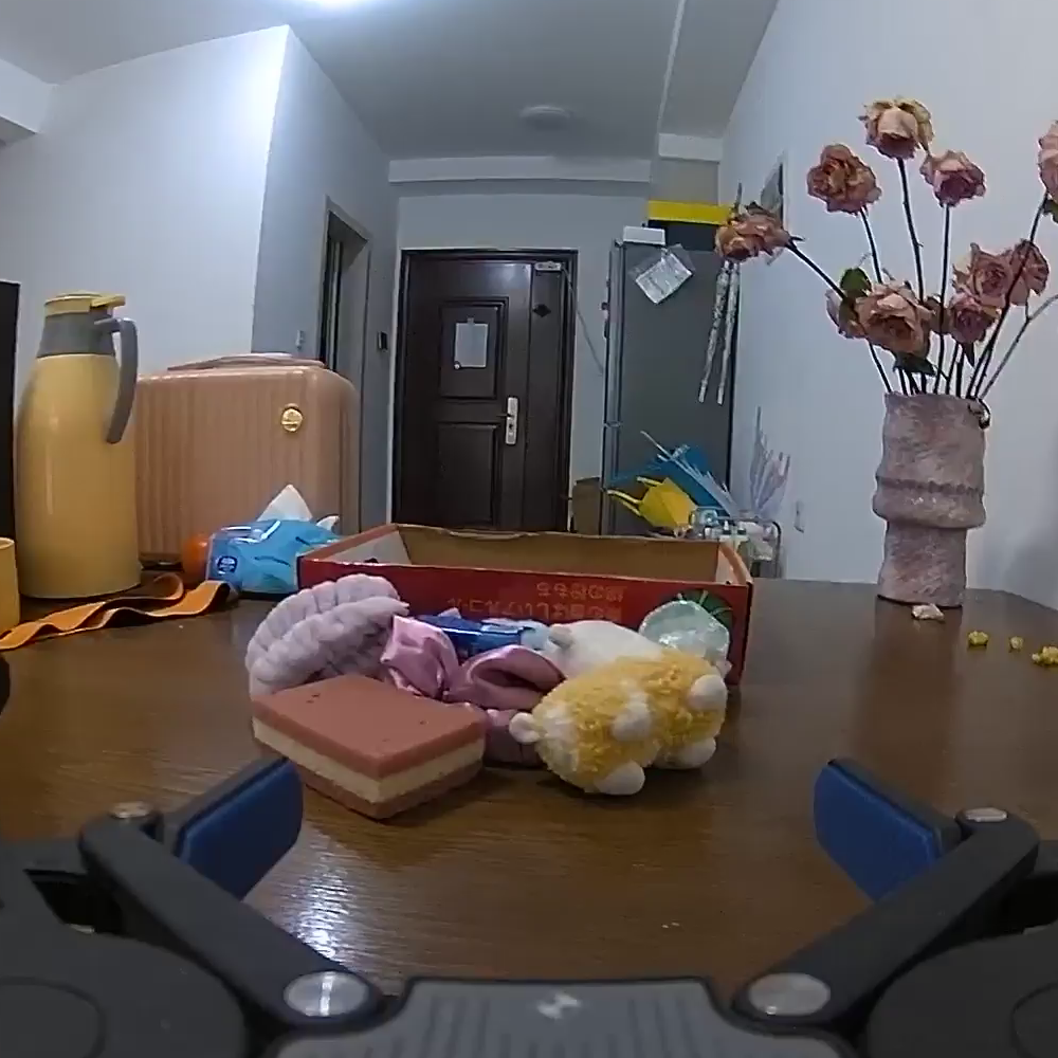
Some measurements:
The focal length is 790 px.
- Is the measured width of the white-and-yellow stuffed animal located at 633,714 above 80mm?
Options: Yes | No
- No
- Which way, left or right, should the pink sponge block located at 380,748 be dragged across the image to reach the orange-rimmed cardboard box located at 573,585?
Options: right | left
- right
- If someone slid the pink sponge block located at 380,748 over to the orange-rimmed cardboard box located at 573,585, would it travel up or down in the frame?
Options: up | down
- up
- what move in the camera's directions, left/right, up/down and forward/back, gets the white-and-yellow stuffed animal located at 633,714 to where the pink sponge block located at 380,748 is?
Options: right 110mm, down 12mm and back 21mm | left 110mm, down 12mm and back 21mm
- left 110mm, down 12mm and back 21mm
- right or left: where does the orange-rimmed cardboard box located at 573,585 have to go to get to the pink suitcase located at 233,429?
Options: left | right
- left
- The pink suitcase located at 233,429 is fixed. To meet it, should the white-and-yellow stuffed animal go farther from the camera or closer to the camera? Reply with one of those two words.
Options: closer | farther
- farther
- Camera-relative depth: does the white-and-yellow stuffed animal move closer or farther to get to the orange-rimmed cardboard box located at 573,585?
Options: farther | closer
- farther
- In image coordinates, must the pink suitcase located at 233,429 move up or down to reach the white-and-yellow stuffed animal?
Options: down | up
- down
